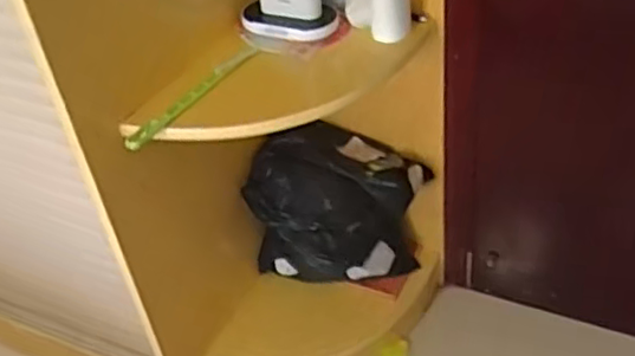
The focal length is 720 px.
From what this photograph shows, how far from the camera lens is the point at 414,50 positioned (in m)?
1.370

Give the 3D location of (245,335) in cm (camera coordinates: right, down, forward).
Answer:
(-16.9, 37.0, 171.1)

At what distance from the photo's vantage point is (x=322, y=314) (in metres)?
1.730

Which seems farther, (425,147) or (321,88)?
(425,147)

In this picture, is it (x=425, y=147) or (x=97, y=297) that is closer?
(x=425, y=147)

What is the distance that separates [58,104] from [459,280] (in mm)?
1188

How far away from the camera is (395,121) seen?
1585mm

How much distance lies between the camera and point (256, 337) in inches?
67.46

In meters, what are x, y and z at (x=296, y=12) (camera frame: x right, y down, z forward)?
(-0.039, -0.306, 1.342)

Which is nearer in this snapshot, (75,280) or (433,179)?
(433,179)

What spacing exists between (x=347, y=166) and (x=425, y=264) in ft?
1.233

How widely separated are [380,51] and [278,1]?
0.691ft

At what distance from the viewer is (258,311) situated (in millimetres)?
1719

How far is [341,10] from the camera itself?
4.451 feet

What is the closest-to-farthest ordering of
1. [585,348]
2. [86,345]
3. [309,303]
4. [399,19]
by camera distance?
[399,19] < [585,348] < [309,303] < [86,345]

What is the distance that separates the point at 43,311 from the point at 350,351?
33.16 inches

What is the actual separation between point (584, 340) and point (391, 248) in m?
0.469

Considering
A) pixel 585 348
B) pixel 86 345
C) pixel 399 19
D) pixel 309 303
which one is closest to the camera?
pixel 399 19

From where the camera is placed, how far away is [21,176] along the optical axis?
1850mm

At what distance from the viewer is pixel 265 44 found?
52.67 inches

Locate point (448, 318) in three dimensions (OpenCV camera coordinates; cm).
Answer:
(31.4, 33.6, 171.6)

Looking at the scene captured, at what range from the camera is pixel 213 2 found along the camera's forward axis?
4.805 ft

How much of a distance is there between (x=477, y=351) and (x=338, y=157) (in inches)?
22.44
